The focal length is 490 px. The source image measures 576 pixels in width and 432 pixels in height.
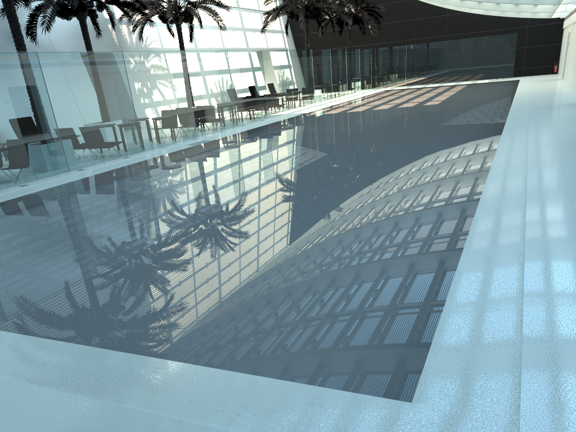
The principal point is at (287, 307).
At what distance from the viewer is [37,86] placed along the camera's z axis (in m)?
11.1

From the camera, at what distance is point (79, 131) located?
12255mm

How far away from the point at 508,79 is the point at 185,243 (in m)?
33.4

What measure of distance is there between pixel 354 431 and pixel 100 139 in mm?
12640

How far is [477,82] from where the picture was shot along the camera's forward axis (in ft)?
107

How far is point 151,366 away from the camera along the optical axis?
11.3 feet

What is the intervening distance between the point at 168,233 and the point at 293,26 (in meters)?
37.5

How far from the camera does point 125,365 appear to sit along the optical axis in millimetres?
3478

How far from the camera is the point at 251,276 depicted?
4821 millimetres

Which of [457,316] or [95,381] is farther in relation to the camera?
[457,316]

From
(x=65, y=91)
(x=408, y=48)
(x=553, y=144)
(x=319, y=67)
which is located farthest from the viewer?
(x=408, y=48)

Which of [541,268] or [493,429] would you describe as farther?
[541,268]

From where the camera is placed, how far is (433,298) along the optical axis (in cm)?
402

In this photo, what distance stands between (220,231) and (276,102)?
1751cm

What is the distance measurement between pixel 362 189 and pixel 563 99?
45.2 feet

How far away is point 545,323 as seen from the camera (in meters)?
3.40

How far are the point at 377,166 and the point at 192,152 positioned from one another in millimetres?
6377

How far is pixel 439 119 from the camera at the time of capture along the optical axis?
15.4 m

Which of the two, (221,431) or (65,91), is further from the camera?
(65,91)

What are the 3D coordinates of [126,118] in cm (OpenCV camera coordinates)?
(-451, -526, 1367)

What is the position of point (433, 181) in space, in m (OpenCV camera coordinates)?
(2.31, -1.98, 7.76)

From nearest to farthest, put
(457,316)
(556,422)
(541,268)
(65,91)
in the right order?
1. (556,422)
2. (457,316)
3. (541,268)
4. (65,91)

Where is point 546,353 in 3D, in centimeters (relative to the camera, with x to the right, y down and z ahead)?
(162, 29, 307)
